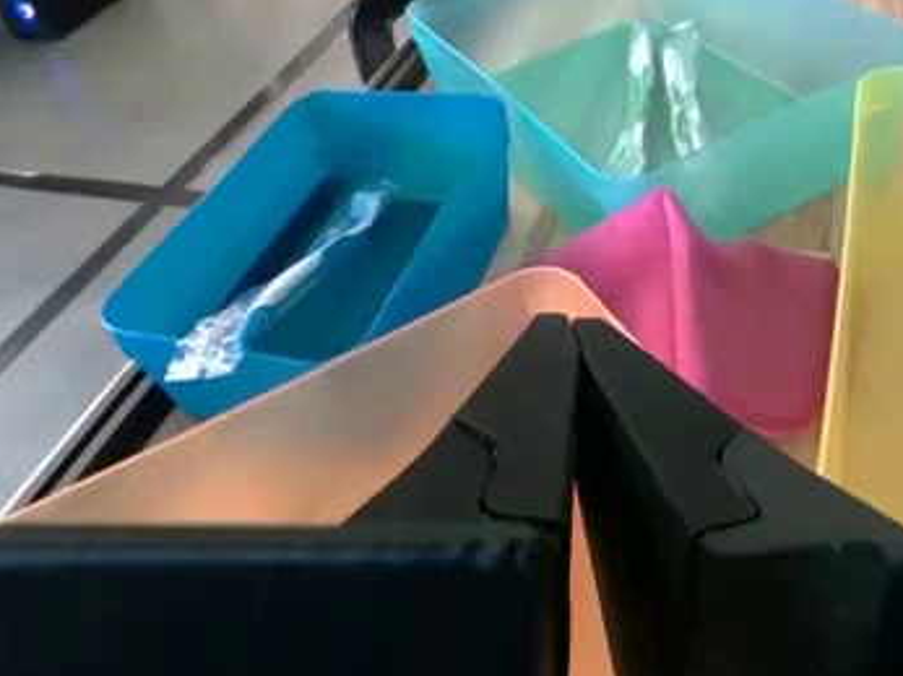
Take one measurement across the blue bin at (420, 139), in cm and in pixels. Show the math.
Real span ≈ 22.6 cm
Opposite edges: (111, 332), (507, 134)
Span in the image = √((507 - 111)² + (332 - 134)²) = 443 px
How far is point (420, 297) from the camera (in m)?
0.397
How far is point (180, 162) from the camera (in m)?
2.306
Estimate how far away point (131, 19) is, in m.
3.265
